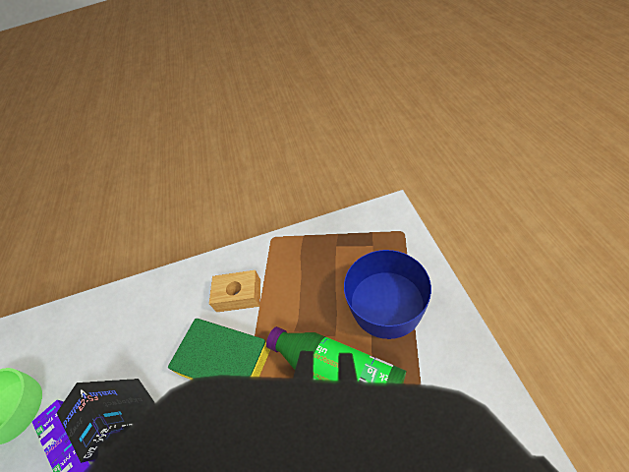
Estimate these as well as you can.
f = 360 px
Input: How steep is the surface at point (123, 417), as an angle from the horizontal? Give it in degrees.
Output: 67
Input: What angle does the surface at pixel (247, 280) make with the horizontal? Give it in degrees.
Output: 0
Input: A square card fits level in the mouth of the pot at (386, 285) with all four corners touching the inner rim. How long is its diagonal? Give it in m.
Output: 0.108
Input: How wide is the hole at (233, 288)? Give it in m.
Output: 0.023
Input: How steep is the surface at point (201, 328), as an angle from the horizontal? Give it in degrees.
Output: 0
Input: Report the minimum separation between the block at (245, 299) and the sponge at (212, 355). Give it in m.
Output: 0.025
